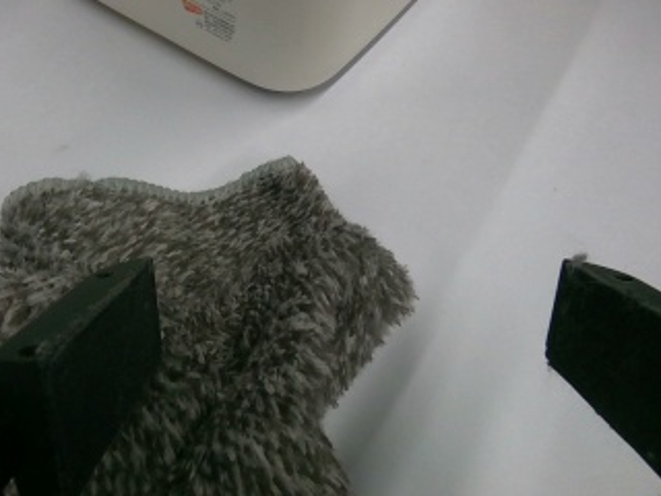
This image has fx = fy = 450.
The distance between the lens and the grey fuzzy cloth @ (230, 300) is 12.3 centimetres.
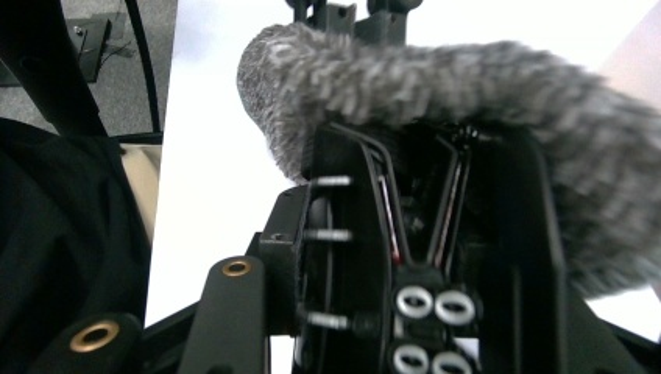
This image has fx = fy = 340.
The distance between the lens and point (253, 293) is 6.3 centimetres.
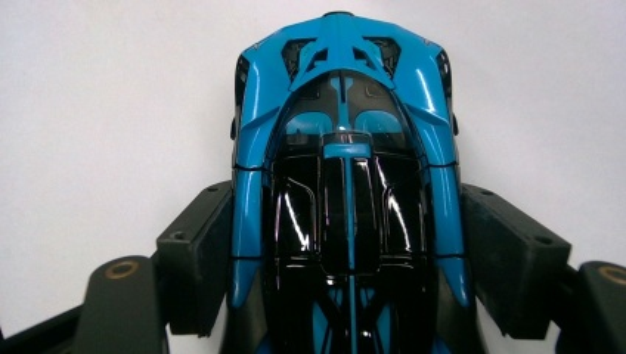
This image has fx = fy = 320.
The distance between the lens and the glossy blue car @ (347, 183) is 7.5 centimetres.
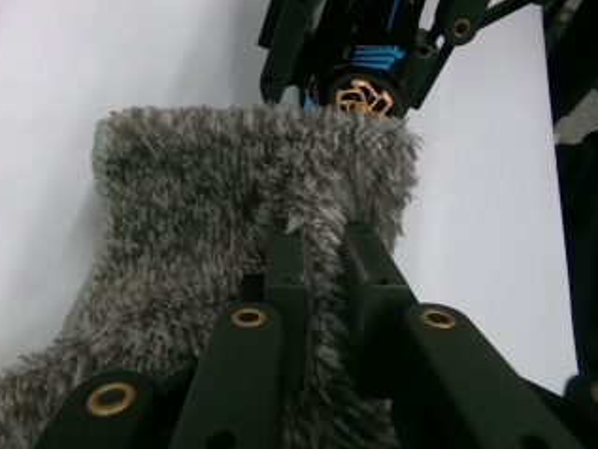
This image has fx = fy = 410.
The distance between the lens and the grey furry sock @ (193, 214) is 11.6 centimetres.
